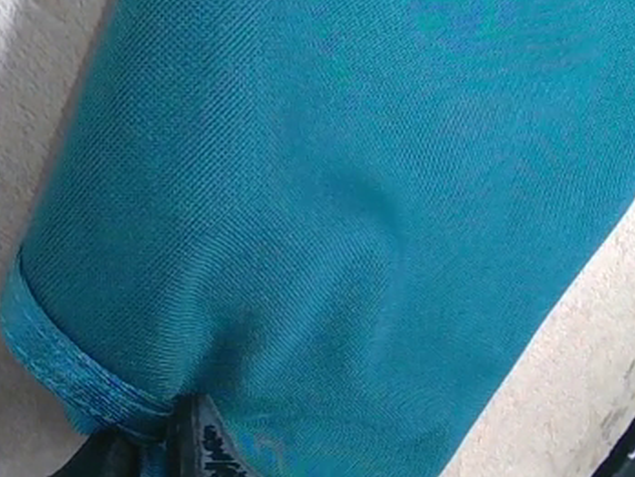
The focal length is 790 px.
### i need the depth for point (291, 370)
13.3 centimetres.

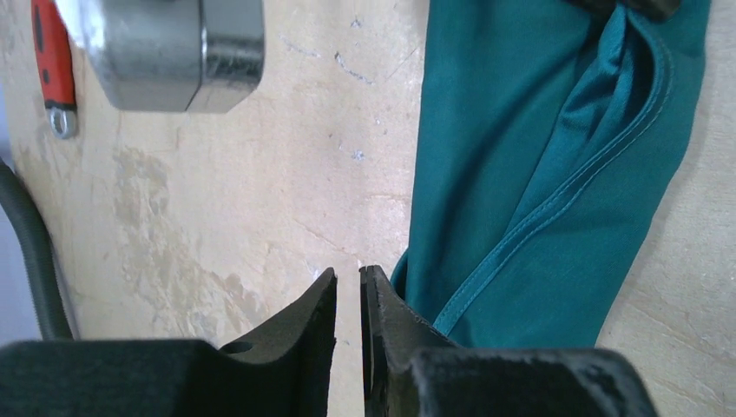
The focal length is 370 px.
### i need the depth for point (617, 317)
16.4 centimetres.

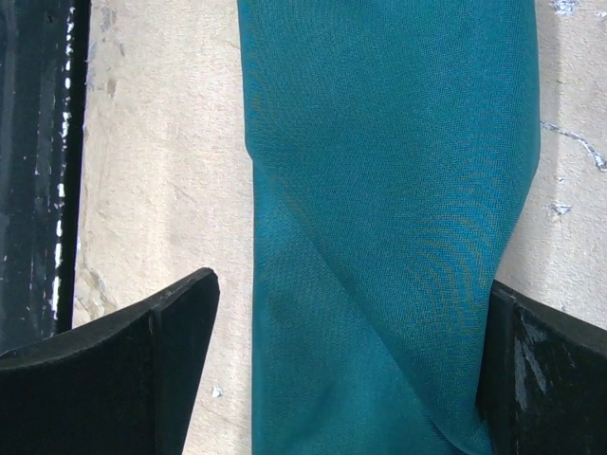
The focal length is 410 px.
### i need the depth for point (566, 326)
8.5 centimetres.

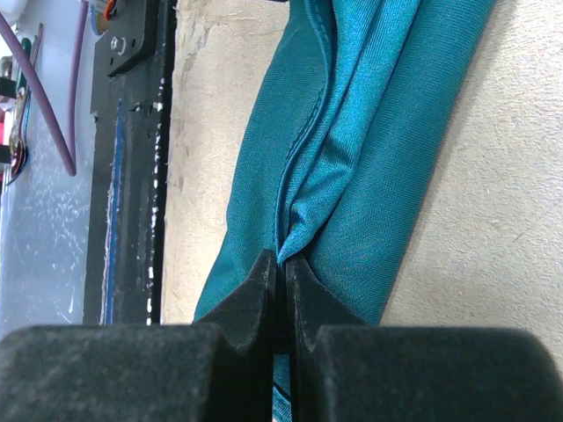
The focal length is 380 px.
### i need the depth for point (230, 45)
20.3 centimetres.

